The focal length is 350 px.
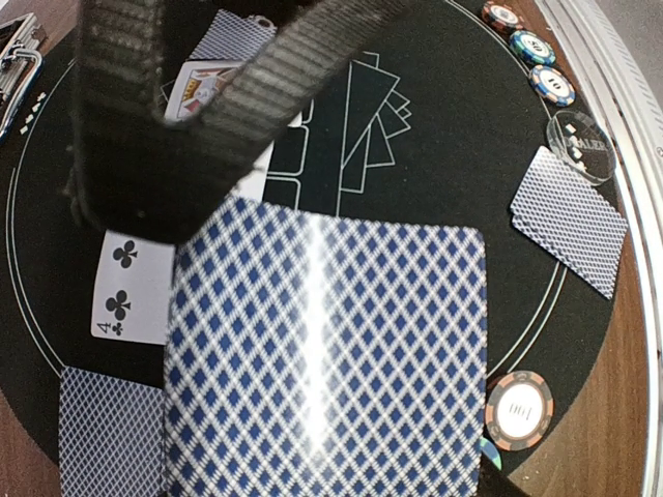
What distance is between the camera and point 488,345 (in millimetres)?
158

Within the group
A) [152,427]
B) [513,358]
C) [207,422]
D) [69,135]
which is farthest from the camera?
[69,135]

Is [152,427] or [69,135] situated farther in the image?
[69,135]

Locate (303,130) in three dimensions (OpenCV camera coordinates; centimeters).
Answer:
(-2.1, -7.2, 18.5)

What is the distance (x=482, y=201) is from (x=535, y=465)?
5.85 inches

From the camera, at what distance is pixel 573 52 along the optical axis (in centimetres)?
24.5

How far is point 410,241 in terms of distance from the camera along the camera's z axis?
2.50 inches

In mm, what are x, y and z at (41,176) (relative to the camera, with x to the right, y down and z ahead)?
(-197, -54, 167)

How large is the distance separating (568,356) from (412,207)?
0.120 meters

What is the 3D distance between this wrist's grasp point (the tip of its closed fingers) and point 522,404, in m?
0.099

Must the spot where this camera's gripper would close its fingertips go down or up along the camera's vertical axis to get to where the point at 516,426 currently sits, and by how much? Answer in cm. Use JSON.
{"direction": "down", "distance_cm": 2.6}

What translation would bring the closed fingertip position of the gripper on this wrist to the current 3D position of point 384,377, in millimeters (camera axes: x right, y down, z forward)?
(7, -32, -35)

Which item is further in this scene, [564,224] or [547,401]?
[564,224]

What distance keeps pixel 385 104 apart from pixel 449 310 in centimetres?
16.8

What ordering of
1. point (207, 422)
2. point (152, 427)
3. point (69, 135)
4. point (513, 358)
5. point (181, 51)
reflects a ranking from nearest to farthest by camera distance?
point (207, 422) < point (152, 427) < point (513, 358) < point (69, 135) < point (181, 51)

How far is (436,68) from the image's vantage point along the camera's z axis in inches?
8.25

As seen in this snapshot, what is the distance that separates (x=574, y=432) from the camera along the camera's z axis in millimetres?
149

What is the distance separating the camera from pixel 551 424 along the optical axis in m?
0.148

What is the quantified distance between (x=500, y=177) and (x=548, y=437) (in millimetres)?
150

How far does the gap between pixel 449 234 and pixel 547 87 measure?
0.232 metres

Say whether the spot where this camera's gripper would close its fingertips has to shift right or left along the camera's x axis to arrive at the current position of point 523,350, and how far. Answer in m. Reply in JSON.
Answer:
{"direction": "right", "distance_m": 0.093}

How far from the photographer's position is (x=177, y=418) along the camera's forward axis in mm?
47

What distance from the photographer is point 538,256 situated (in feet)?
0.571

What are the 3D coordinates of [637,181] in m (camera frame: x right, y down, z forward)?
(0.237, -0.062, 0.204)

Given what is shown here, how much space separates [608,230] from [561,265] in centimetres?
5.4

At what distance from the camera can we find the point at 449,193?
0.593 ft

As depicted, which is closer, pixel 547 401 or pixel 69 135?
pixel 547 401
